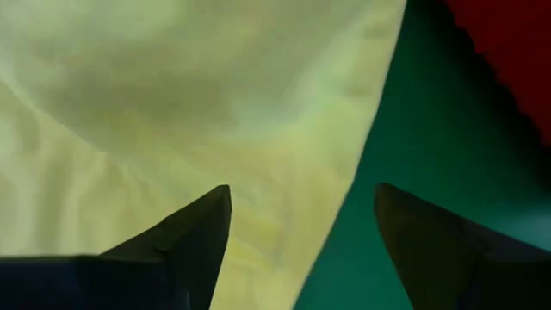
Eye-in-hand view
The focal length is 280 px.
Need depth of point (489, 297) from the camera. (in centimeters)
5.6 centimeters or so.
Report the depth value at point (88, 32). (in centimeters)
Maybe 18.1 centimeters.
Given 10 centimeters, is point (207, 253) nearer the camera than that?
Yes.
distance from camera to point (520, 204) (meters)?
Depth: 0.245 meters.
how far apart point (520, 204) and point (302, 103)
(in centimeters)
Best guess: 21.5 centimeters.
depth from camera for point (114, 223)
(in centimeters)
Around 16.5 centimeters.
